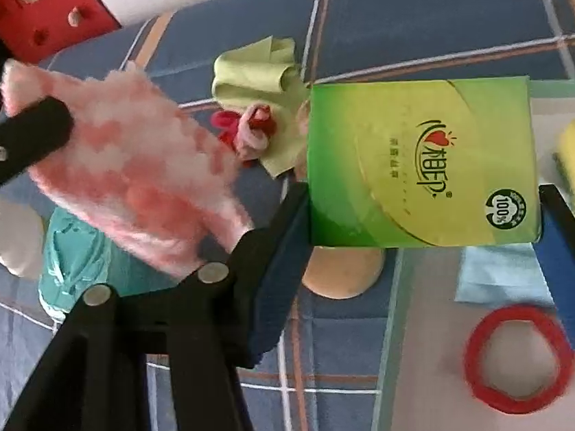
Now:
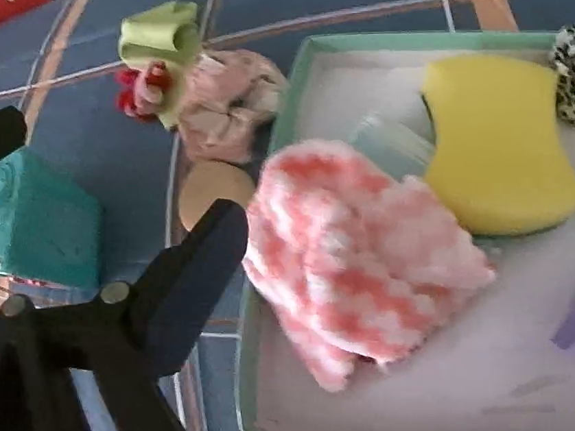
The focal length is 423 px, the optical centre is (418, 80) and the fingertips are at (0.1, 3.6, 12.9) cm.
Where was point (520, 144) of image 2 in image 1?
out of view
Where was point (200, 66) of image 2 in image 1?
[308, 110]
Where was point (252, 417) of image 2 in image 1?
out of view
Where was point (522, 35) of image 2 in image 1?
out of view
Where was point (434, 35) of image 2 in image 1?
[560, 83]
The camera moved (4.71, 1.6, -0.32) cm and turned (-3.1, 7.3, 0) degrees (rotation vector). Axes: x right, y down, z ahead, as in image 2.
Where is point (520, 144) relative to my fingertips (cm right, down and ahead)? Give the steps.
Same point in image 1: out of view, so can't triangulate
Estimated depth ≈ 19.4 cm
Right of the camera = (x - centre x) * depth / focal length = (520 - 418) * 19.4 / 423 = 4.7 cm
Down from the camera = (y - centre y) * depth / focal length = (144 - 80) * 19.4 / 423 = 2.9 cm
Offset = (right, down, depth) - fingertips = (4.7, 2.9, 19.4) - (0.1, 3.6, 12.9) = (4.6, -0.7, 6.5) cm
Between the fingers? no
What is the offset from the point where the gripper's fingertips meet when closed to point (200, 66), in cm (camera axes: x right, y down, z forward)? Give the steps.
Same point in image 1: (308, 110)
Lens distortion: too large to triangulate
Estimated depth ≈ 24.6 cm
Right of the camera ≈ -14.1 cm
Down from the camera ≈ -0.9 cm
Offset = (right, down, depth) - fingertips = (-14.1, -0.9, 24.6) - (0.1, 3.6, 12.9) = (-14.2, -4.5, 11.7) cm
Between the fingers? no
